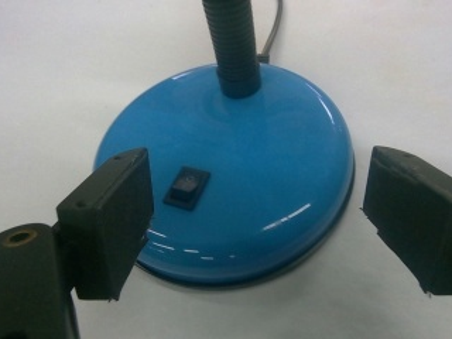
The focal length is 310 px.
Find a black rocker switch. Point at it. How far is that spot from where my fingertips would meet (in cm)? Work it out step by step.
Where the fingertips would meet: pixel (260, 192), depth ≈ 11.2 cm
Black rocker switch: pixel (184, 194), depth ≈ 13.5 cm
Forward = object depth - fingertip depth = 13.5 - 11.2 = 2.3 cm
Right of the fingertips ≈ -3.2 cm
Down from the fingertips ≈ 0.2 cm
Distance = √(forward² + right² + down²) = √(2.3² + (-3.2)² + 0.2²) = 3.9 cm
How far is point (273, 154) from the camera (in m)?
0.146
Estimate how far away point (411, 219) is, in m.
0.082
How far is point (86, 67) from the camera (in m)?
0.248
